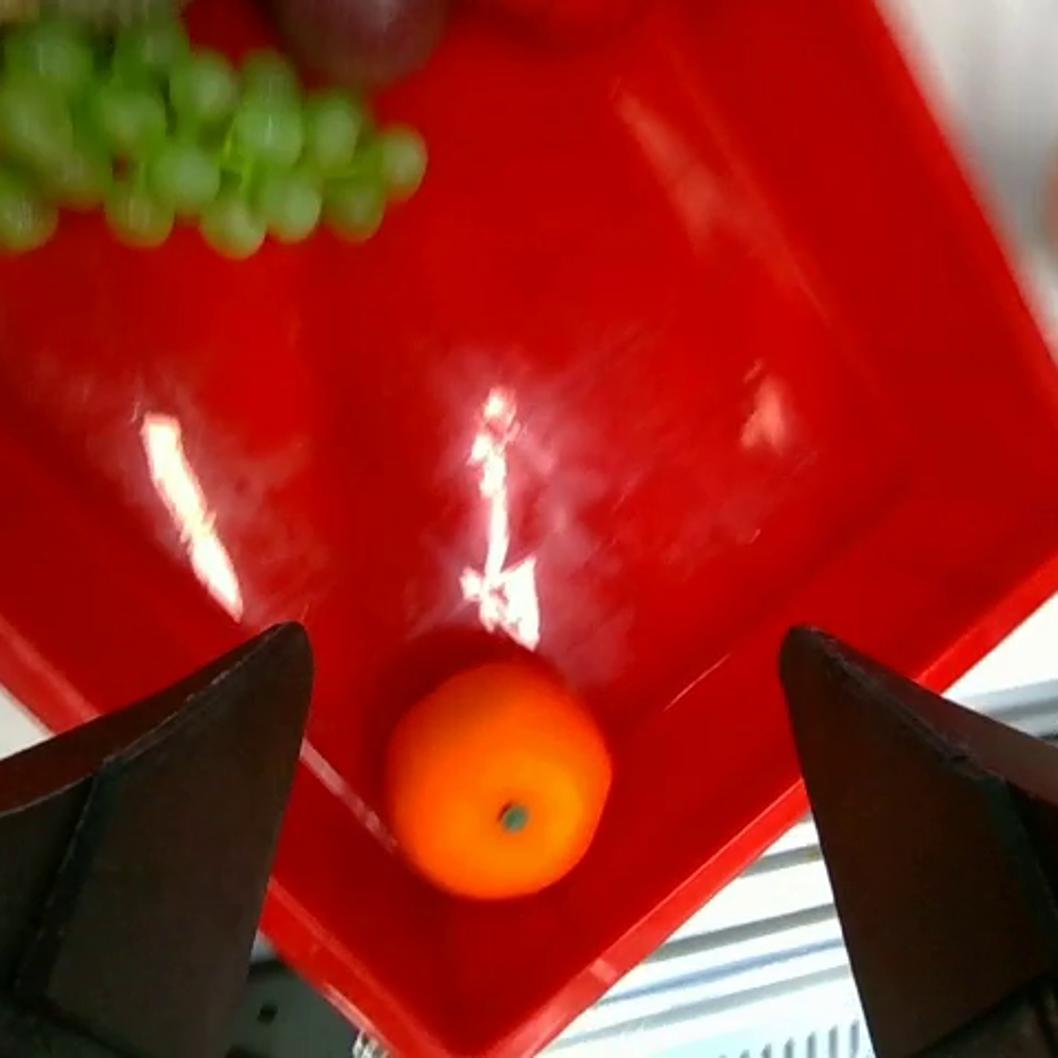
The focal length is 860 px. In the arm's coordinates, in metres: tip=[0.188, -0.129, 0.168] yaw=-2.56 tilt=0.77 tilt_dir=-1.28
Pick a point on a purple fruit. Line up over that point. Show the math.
Purple fruit: at (355, 42)
Going straight down, the gripper lands at: (436, 533)
Error right in the picture ≈ -0.026 m
Error up in the picture ≈ 0.140 m
Picture right, in the arm's axes = (cos(yaw), sin(yaw)) = (cos(-2.56), sin(-2.56)) = (-0.836, -0.549)
Picture up, in the arm's axes = (-sin(yaw), cos(yaw)) = (0.549, -0.836)
Move = error right × picture right + error up × picture up = -0.026 × (-0.836, -0.549) + 0.140 × (0.549, -0.836) = (0.099, -0.103) m
Goal = tip + move = (0.188, -0.129) + (0.099, -0.103) = (0.287, -0.232) m
Length of the move = √(0.099² + (-0.103)²) = 0.143 m
Lined up to begin with (within 0.02 m)? 0.143 ≥ 0.02, so no
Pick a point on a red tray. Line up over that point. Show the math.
Red tray: at (684, 375)
Going straight down, the gripper lands at: (436, 533)
Error right in the picture ≈ 0.090 m
Error up in the picture ≈ 0.055 m
Picture right, in the arm's axes = (cos(yaw), sin(yaw)) = (cos(-2.56), sin(-2.56)) = (-0.836, -0.549)
Picture up, in the arm's axes = (-sin(yaw), cos(yaw)) = (0.549, -0.836)
Move = error right × picture right + error up × picture up = 0.090 × (-0.836, -0.549) + 0.055 × (0.549, -0.836) = (-0.045, -0.095) m
Goal = tip + move = (0.188, -0.129) + (-0.045, -0.095) = (0.143, -0.224) m
Length of the move = √((-0.045)² + (-0.095)²) = 0.105 m
Lined up to begin with (within 0.02 m)? 0.105 ≥ 0.02, so no
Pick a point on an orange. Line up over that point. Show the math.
Orange: at (499, 776)
Going straight down, the gripper lands at: (436, 533)
Error right in the picture ≈ 0.012 m
Error up in the picture ≈ -0.068 m
Picture right, in the arm's axes = (cos(yaw), sin(yaw)) = (cos(-2.56), sin(-2.56)) = (-0.836, -0.549)
Picture up, in the arm's axes = (-sin(yaw), cos(yaw)) = (0.549, -0.836)
Move = error right × picture right + error up × picture up = 0.012 × (-0.836, -0.549) + (-0.068) × (0.549, -0.836) = (-0.047, 0.050) m
Goal = tip + move = (0.188, -0.129) + (-0.047, 0.050) = (0.141, -0.079) m
Length of the move = √((-0.047)² + 0.050²) = 0.069 m
Lined up to begin with (within 0.02 m)? 0.069 ≥ 0.02, so no
